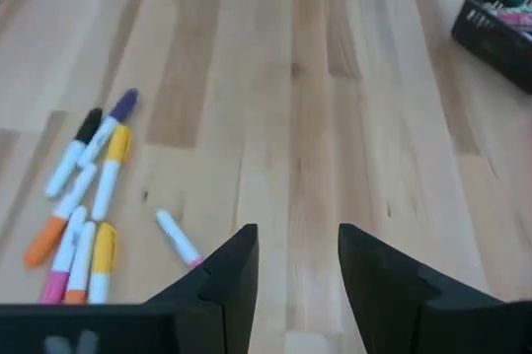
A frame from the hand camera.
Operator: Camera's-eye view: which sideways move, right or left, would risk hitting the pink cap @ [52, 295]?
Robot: left
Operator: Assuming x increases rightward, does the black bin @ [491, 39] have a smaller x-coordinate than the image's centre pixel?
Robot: no
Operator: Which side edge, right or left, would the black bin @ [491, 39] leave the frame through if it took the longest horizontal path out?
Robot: left
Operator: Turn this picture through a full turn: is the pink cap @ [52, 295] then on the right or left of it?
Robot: left
